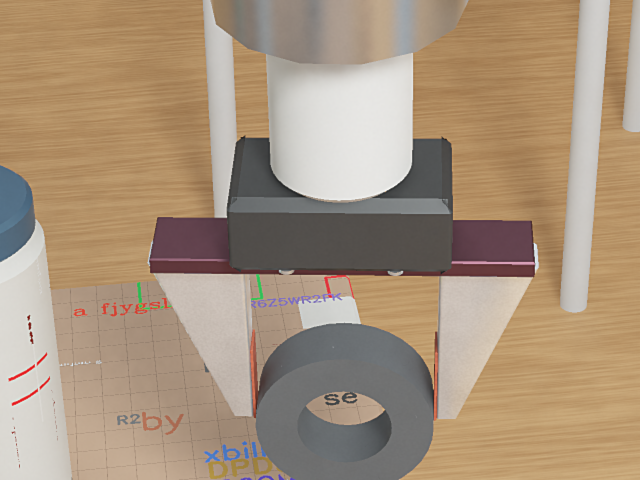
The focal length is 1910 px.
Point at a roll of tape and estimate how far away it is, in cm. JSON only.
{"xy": [345, 369], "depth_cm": 63.0}
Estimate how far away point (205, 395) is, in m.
0.815
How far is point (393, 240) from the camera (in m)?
0.585
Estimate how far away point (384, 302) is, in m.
2.002
